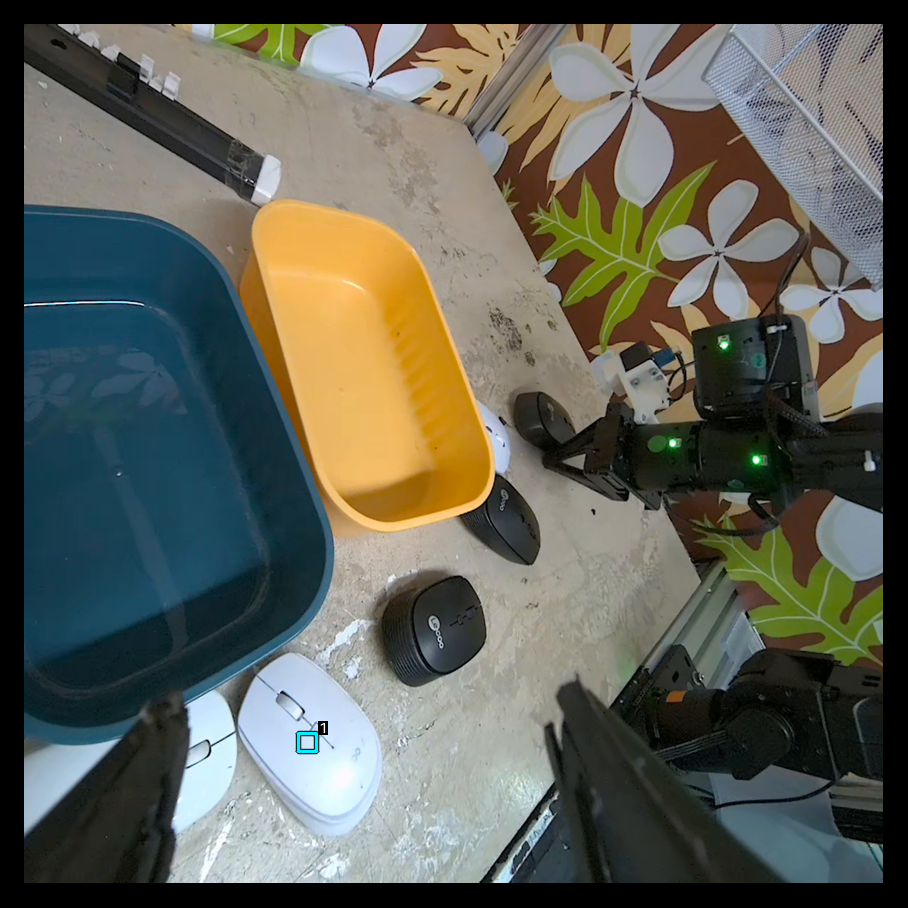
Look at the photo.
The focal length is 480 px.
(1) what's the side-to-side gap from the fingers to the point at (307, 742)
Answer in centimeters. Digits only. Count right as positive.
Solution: -4.2
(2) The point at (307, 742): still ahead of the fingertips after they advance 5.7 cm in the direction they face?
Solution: yep
